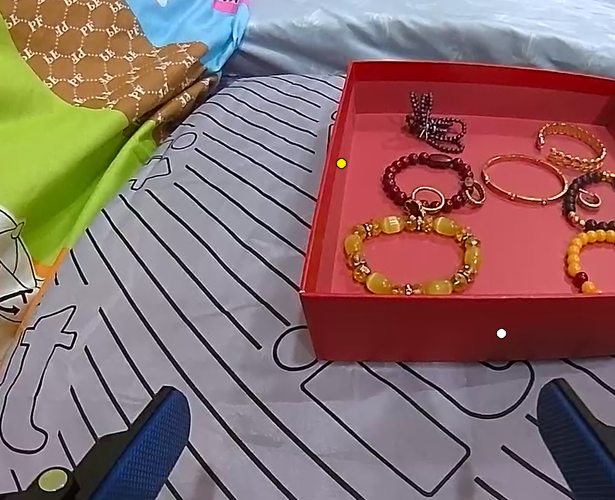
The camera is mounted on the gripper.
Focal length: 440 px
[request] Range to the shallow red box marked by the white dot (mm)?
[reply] approx. 162 millimeters
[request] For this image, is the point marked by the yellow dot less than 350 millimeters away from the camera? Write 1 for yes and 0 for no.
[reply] 1
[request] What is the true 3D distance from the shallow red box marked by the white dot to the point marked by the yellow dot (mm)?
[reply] approx. 152 millimeters
